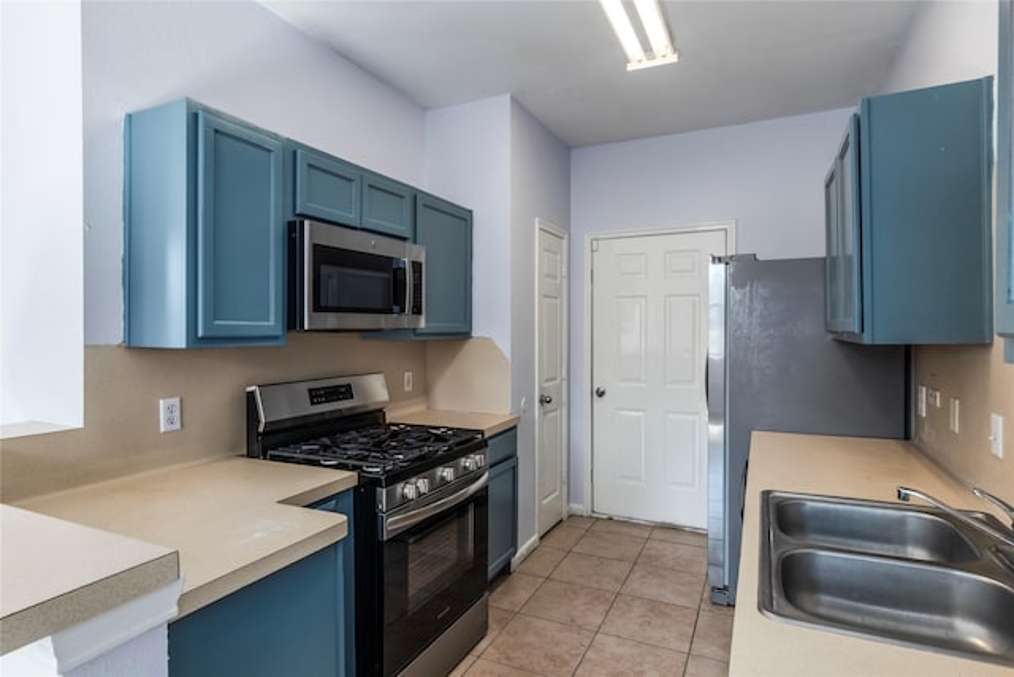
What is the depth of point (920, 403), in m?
2.398
